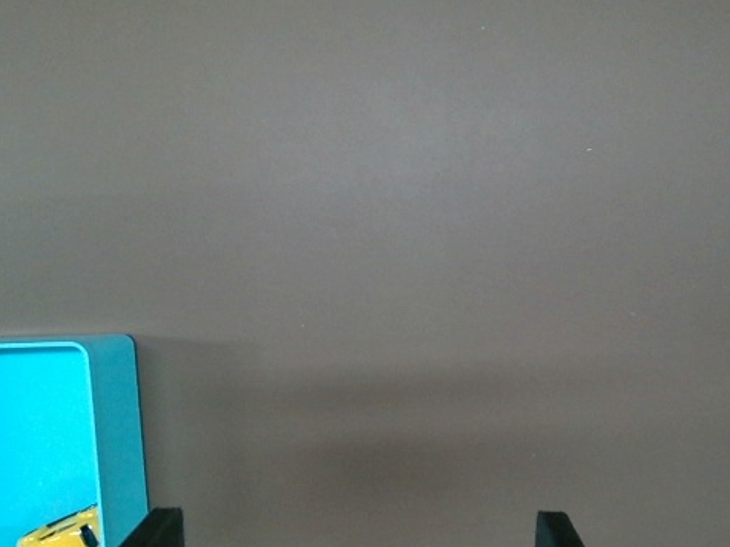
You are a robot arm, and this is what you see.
depth of the surface at [325, 55]: 0.576 m.
the surface at [158, 494] depth estimate: 0.622 m.
distance from camera to the surface at [302, 396]: 0.600 m.
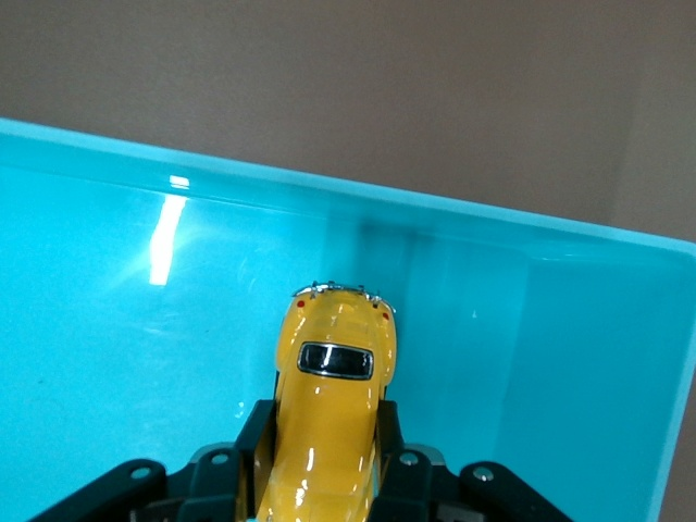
depth of the surface at [597, 112]: 0.235 m.
the surface at [123, 152] depth estimate: 0.112 m.
distance from camera to the surface at [344, 412]: 0.146 m.
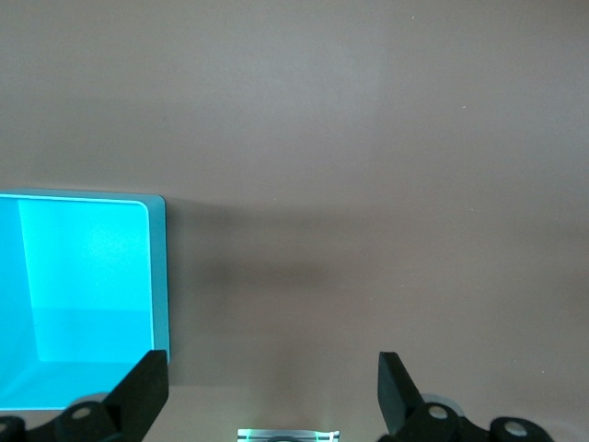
depth of the surface at [162, 365]: 0.145 m.
the surface at [318, 313] depth estimate: 0.620 m.
distance from camera to the surface at [118, 247]: 0.567 m.
